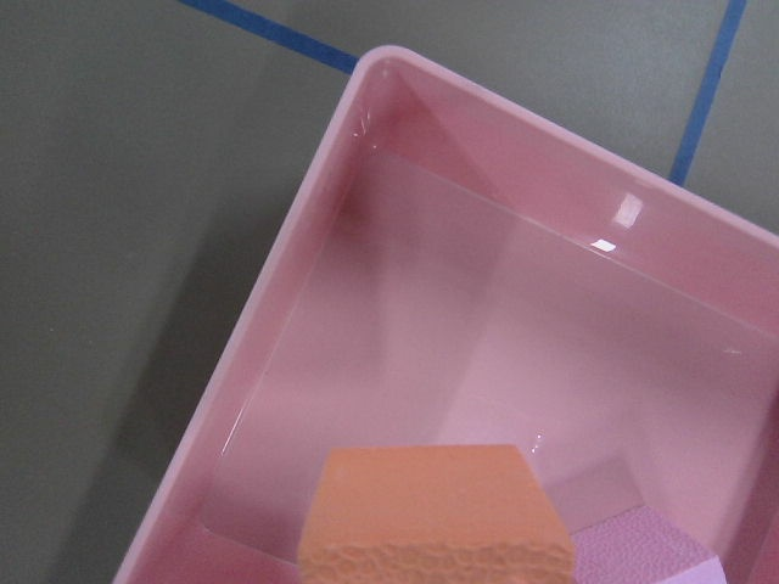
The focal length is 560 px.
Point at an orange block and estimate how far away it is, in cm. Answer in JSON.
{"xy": [415, 514], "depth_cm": 12.1}
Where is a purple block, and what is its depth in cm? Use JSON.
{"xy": [637, 546], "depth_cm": 29.5}
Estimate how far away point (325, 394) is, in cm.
31.0
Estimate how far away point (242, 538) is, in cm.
30.7
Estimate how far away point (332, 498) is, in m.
0.13
